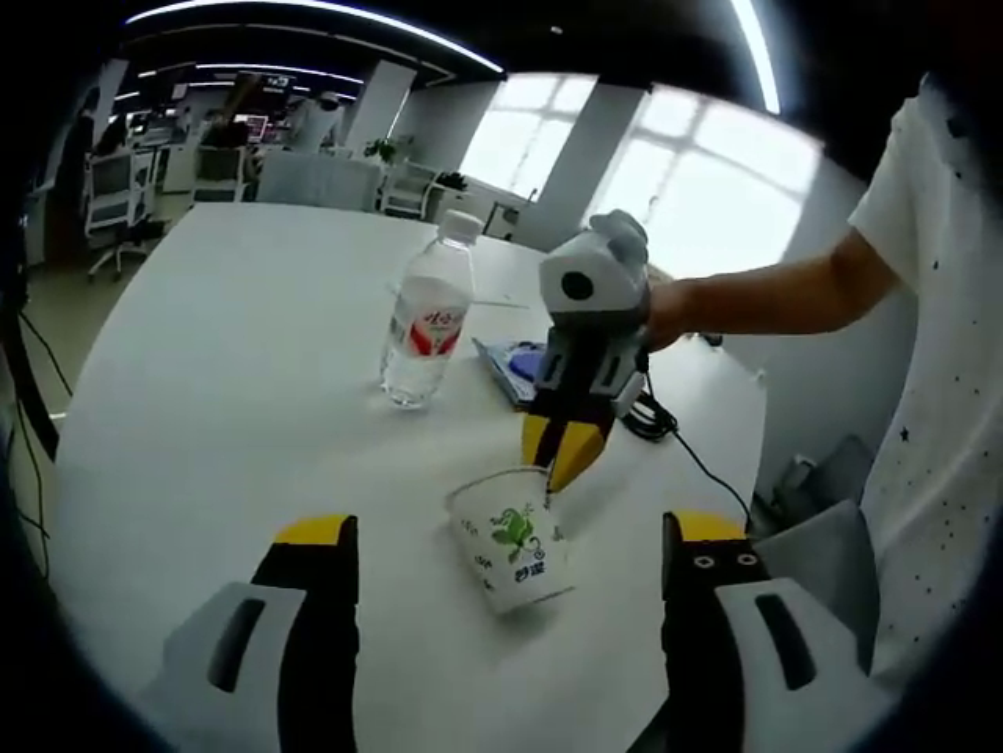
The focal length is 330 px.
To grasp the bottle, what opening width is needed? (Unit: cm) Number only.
5.7
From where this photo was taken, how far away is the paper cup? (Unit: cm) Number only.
16.7
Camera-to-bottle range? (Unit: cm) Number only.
23.7
